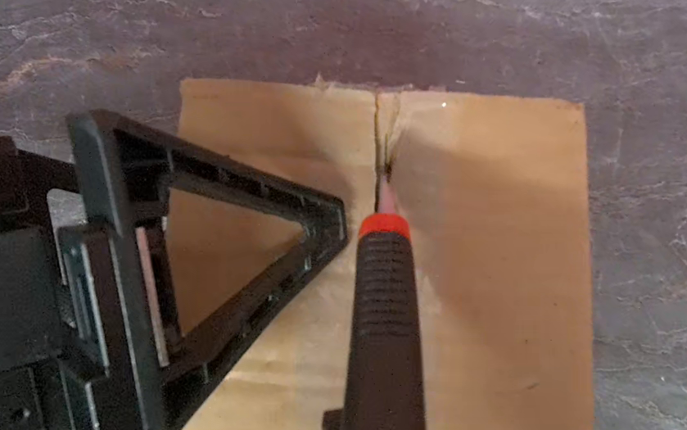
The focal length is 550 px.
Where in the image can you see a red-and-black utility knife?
[385,382]

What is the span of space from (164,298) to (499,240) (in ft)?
0.318

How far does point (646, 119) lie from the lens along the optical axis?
1.156 ft

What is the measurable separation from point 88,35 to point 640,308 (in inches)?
15.15

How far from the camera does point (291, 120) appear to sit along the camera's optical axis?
17.7cm

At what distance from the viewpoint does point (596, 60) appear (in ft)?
1.199

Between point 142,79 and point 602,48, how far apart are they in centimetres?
30.0

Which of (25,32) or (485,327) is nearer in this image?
(485,327)

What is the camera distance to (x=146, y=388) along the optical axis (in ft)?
0.378

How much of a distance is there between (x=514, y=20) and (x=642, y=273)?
0.175 metres

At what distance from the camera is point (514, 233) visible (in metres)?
0.167

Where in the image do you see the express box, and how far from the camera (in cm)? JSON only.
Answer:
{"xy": [499, 321], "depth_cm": 16.0}

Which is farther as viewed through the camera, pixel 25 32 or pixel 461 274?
pixel 25 32

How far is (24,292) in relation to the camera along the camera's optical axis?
4.83 inches

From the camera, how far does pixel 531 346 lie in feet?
0.520

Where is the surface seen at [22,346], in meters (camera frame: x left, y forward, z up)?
(0.069, 0.122, -0.027)

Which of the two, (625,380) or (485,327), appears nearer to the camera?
(485,327)

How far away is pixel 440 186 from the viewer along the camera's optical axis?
0.555ft

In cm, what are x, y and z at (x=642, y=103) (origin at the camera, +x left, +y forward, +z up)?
(-19.4, 35.5, 6.6)
